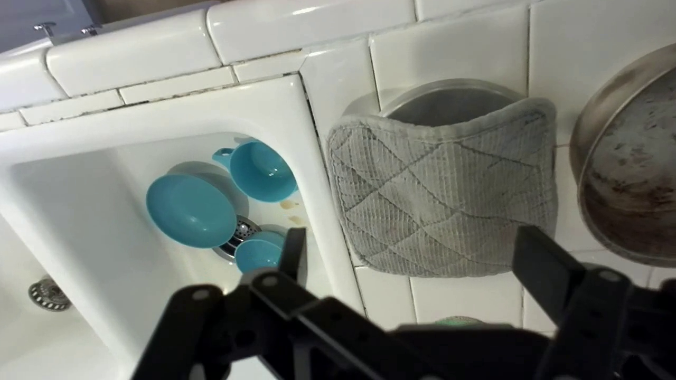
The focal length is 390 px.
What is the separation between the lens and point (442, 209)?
0.274 metres

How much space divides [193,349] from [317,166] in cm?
26.3

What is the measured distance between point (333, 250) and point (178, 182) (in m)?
0.306

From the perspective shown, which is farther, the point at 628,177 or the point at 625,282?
the point at 628,177

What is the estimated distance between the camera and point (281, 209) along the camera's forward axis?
0.617m

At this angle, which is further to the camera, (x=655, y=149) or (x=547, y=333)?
(x=547, y=333)

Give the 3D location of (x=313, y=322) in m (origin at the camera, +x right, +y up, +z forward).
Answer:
(-0.006, -0.030, 0.089)

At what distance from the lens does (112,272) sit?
0.567m

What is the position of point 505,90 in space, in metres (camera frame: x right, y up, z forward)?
(0.117, 0.073, 0.276)

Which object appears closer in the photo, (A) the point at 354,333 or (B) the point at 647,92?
(A) the point at 354,333

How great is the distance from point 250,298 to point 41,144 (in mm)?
380

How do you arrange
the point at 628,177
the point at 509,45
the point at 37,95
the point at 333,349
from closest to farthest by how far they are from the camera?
the point at 333,349 → the point at 509,45 → the point at 628,177 → the point at 37,95

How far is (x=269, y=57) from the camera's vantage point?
30.0 centimetres

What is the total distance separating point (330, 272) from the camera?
414 mm

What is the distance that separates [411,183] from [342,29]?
122mm

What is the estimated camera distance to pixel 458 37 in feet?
0.898

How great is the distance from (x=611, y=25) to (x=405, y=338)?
0.904 ft

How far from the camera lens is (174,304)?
0.337 ft

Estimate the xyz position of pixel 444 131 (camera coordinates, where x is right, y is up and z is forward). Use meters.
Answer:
(0.060, 0.036, 0.226)

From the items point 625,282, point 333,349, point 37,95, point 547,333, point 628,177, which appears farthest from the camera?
point 547,333

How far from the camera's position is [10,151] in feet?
1.264

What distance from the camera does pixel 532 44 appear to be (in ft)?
0.885

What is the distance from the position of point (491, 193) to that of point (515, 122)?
0.060 meters
